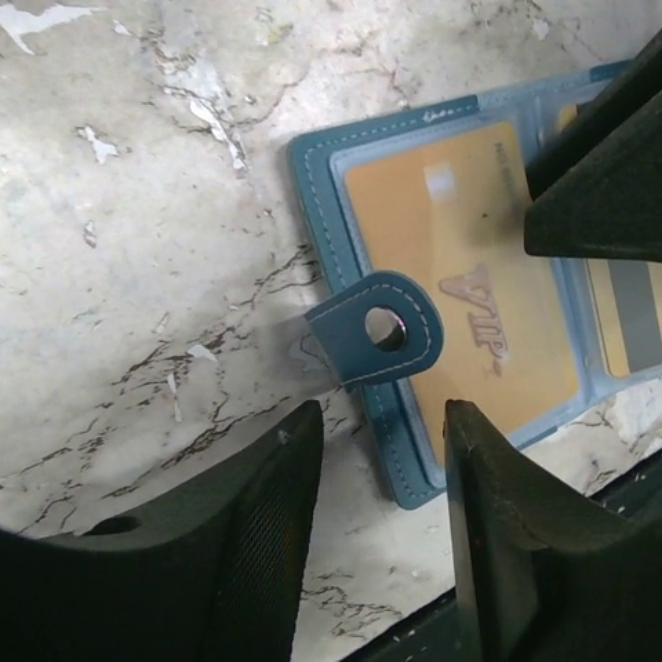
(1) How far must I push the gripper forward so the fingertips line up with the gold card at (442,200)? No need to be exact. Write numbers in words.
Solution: Five centimetres.
